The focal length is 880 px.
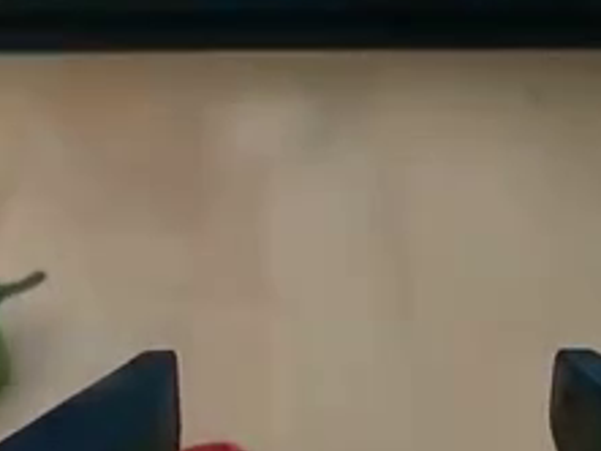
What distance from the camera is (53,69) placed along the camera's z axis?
269mm

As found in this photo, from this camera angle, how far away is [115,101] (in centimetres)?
25.5

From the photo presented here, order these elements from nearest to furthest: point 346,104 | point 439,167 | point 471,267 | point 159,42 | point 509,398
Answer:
point 509,398 → point 471,267 → point 439,167 → point 346,104 → point 159,42

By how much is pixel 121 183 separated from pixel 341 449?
9.7cm

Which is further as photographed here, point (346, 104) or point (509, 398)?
point (346, 104)

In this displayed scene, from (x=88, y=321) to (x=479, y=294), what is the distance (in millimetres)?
85

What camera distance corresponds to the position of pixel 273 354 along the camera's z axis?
180 millimetres

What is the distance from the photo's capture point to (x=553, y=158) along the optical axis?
0.237m

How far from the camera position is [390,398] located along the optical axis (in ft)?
0.563

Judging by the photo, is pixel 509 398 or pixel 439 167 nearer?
pixel 509 398

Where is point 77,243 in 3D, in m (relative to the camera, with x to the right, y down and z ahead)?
(-0.052, 0.004, 0.205)

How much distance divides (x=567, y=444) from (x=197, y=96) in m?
0.179

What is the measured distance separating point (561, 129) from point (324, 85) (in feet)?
0.227

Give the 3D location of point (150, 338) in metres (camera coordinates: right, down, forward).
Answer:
(-0.031, 0.024, 0.182)

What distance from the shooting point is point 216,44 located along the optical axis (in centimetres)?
28.0

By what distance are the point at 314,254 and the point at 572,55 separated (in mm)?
128

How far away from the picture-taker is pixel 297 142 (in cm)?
24.0

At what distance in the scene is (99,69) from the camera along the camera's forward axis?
0.269 meters

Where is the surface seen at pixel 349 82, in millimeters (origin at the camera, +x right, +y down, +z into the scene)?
(14, -43, 266)

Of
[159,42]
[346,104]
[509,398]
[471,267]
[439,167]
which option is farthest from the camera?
[159,42]

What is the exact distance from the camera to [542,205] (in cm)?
22.1

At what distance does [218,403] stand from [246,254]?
4.4 centimetres
